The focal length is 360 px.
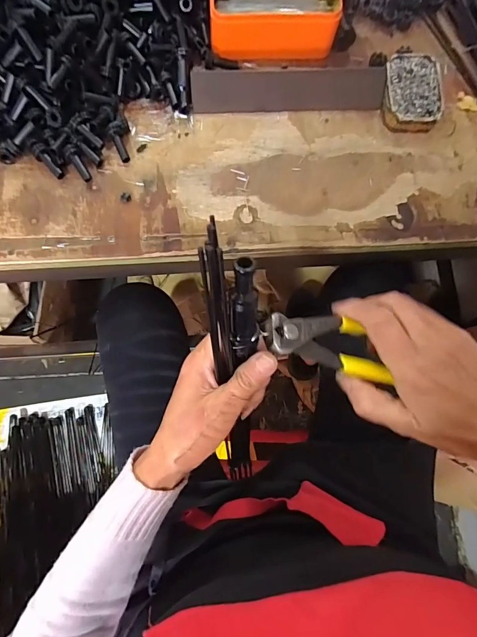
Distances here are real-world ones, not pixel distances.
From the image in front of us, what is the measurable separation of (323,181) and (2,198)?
0.351 m

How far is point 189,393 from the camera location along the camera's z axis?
27.1 centimetres

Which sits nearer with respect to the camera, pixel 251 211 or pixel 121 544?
pixel 121 544

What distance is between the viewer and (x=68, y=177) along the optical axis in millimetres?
404

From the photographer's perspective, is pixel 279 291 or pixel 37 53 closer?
pixel 37 53

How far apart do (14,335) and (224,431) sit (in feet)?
2.708

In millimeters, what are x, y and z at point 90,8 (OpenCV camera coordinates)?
(-158, -325, 404)

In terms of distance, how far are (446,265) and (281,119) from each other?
75.9cm

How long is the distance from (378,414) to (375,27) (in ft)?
1.575

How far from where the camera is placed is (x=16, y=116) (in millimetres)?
395

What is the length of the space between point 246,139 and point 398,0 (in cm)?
25.8

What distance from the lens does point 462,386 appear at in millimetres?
246

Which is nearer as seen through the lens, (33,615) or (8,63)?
(33,615)

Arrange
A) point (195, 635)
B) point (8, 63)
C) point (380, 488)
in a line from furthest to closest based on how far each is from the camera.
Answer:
point (380, 488) → point (8, 63) → point (195, 635)

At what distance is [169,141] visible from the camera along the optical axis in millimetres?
424

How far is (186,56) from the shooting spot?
433 mm

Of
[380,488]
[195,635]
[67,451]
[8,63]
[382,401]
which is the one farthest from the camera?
[67,451]

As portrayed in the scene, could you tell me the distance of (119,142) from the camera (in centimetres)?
40.9

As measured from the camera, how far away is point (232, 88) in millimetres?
447

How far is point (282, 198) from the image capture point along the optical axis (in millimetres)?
417

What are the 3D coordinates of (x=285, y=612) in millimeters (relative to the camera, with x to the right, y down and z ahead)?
(28, 181, 212)

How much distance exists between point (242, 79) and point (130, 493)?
0.461 meters

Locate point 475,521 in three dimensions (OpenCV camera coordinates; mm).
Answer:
(601, 519, 915)
